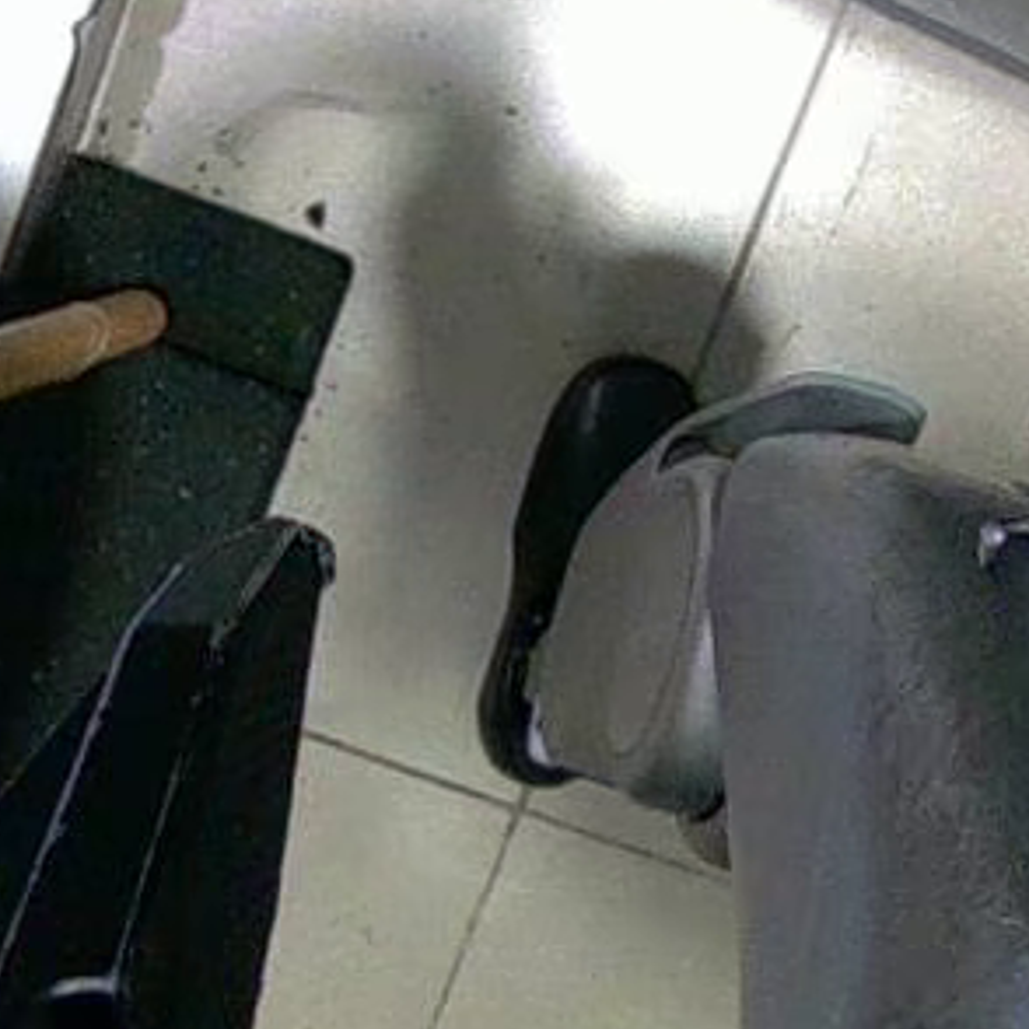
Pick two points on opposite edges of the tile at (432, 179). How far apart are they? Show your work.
Real span: about 26.7 cm
Opposite edges: (126, 57), (717, 293)
Span in the image = sqrt((717 - 126)^2 + (293 - 57)^2) = 636 px
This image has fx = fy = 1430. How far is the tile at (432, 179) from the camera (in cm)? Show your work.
Depth = focal length * real span / span in the image = 1430 * 26.7 / 636 = 60.0 cm
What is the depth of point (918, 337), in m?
0.62
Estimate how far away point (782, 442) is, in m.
0.30
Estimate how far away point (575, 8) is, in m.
0.60
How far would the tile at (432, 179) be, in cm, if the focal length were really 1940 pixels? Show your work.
Depth = focal length * real span / span in the image = 1940 * 26.7 / 636 = 81.4 cm
